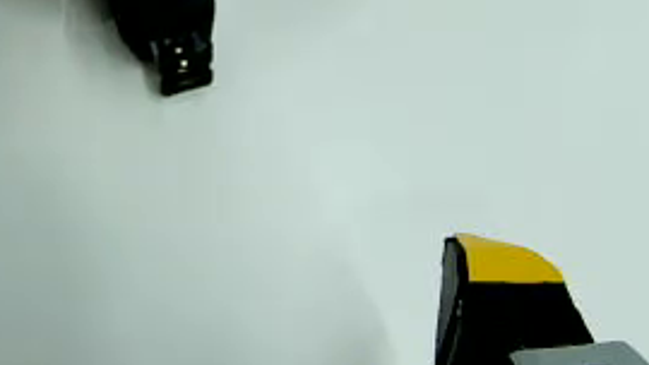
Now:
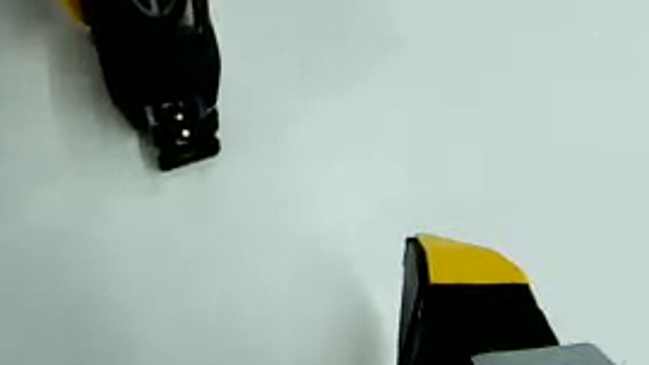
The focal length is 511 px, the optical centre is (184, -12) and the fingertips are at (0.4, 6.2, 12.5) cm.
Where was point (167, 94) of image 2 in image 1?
[167, 31]
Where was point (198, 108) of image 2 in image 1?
[194, 43]
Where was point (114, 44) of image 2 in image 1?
out of view
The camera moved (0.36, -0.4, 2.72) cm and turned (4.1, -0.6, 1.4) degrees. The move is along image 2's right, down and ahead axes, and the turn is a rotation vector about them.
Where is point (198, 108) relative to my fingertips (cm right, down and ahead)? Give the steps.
Same point in image 1: (194, 43)
Lens distortion: too large to triangulate
Depth ≈ 19.3 cm
Right of the camera = (x - centre x) · depth / focal length = (198 - 184) · 19.3 / 511 = 0.5 cm
Down from the camera = (y - centre y) · depth / focal length = (108 - (-12)) · 19.3 / 511 = 4.5 cm
Offset = (right, down, depth) - fingertips = (0.5, 4.5, 19.3) - (0.4, 6.2, 12.5) = (0.1, -1.7, 6.8) cm
Would the fingertips close on that exact spot? no
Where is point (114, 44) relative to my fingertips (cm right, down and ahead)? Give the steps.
Same point in image 1: out of view, so can't triangulate
Depth ≈ 19.6 cm
Right of the camera = (x - centre x) · depth / focal length = (114 - 184) · 19.6 / 511 = -2.7 cm
Down from the camera = (y - centre y) · depth / focal length = (44 - (-12)) · 19.6 / 511 = 2.1 cm
Offset = (right, down, depth) - fingertips = (-2.7, 2.1, 19.6) - (0.4, 6.2, 12.5) = (-3.1, -4.1, 7.1) cm
Would the fingertips close on that exact spot? no
